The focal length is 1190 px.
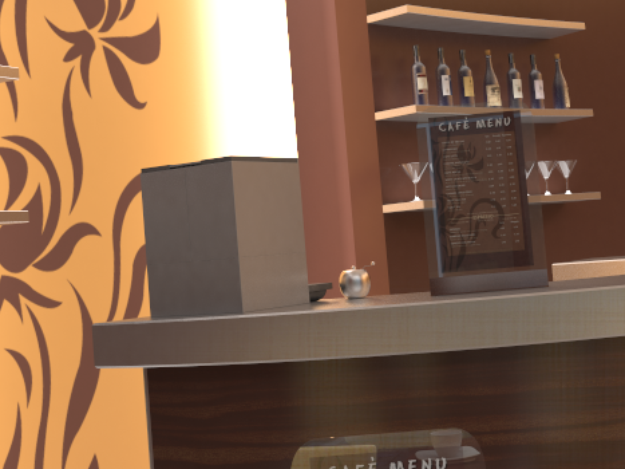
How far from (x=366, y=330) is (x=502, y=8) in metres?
3.95

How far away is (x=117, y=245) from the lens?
5.13 metres

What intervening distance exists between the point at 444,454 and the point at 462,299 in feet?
3.55

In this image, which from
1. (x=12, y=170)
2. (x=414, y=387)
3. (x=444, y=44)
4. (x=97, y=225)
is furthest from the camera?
(x=444, y=44)

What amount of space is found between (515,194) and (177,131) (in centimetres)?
309

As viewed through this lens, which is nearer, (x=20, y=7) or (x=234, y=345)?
(x=234, y=345)

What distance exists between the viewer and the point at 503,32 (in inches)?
232

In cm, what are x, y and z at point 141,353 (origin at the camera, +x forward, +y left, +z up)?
(258, 37, -25)

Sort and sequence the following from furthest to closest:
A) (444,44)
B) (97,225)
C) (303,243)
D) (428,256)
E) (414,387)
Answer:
1. (444,44)
2. (97,225)
3. (303,243)
4. (428,256)
5. (414,387)

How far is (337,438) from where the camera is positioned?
1.28 meters

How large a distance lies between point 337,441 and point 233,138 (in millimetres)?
4536

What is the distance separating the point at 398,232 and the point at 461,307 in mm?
3085

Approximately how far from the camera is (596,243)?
20.5ft

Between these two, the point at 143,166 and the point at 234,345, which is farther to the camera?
the point at 143,166

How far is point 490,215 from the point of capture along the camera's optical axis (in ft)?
8.48

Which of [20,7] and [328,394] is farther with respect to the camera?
[20,7]

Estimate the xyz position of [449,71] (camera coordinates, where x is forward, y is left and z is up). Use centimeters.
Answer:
(548, -64, 76)

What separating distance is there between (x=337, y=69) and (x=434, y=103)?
0.97 meters

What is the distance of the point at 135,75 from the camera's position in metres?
5.28

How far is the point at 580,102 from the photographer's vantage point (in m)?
6.25

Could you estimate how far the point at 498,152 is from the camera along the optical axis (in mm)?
2587

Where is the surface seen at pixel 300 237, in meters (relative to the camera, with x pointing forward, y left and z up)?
(2.77, 0.03, -0.01)

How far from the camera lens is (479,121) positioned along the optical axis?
8.49ft
